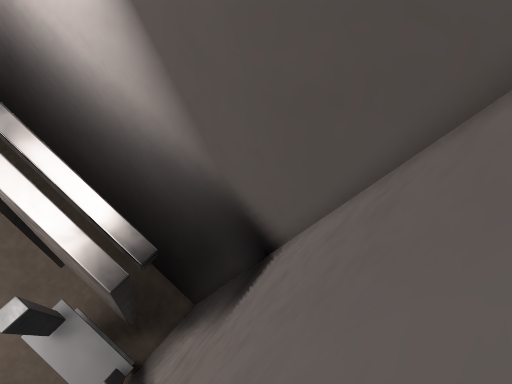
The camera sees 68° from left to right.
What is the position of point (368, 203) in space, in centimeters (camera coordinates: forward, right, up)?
(50.4, 14.8, -1.5)

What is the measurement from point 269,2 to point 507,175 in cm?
35.5

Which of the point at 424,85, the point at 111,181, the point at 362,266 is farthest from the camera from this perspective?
the point at 111,181

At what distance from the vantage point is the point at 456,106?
0.41 metres

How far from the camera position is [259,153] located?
72.8 centimetres

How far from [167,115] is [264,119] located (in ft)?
1.04

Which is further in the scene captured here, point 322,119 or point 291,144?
point 291,144

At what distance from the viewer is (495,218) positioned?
21.2 centimetres

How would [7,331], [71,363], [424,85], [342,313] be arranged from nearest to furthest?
[342,313] → [424,85] → [7,331] → [71,363]

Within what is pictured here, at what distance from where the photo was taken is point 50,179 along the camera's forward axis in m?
0.81

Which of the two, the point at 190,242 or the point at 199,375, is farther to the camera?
the point at 190,242

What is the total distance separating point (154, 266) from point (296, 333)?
7.411ft

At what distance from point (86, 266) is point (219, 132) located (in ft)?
1.19

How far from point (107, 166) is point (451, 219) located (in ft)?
4.79

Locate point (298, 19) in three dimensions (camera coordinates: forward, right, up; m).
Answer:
(0.464, 0.052, 0.209)

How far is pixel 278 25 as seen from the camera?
0.49 metres

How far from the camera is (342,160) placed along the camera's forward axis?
588mm

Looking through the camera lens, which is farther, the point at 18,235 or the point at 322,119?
the point at 18,235

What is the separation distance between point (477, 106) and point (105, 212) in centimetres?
70.1

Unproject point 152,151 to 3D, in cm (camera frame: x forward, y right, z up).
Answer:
(108.7, -29.4, 11.5)

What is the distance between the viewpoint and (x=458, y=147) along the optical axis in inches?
14.37

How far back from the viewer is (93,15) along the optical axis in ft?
2.56

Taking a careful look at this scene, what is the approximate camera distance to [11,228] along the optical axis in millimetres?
2330
